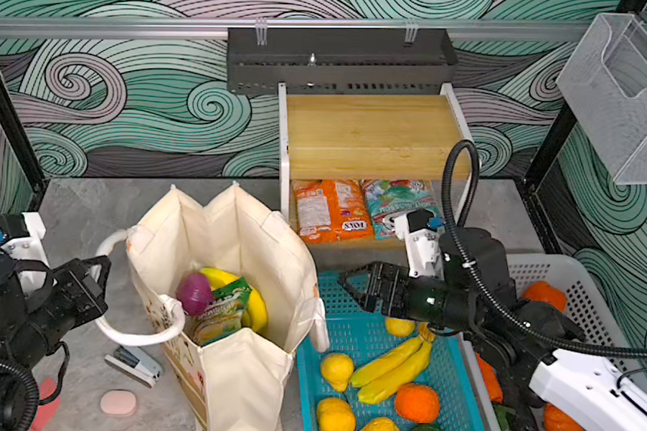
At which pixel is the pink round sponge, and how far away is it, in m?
(115, 403), 0.878 m
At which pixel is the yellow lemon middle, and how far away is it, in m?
(338, 369), 0.884 m
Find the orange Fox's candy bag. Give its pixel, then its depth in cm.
(328, 211), 93.0 cm
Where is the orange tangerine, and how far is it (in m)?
(415, 402), 0.833 m
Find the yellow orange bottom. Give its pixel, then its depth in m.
(337, 421), 0.820 m
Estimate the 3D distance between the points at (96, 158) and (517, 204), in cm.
98.1
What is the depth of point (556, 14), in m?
0.967
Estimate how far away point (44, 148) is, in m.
1.206
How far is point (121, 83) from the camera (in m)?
1.089
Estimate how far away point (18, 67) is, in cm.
105.2
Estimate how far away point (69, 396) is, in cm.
89.8
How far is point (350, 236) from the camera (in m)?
0.911
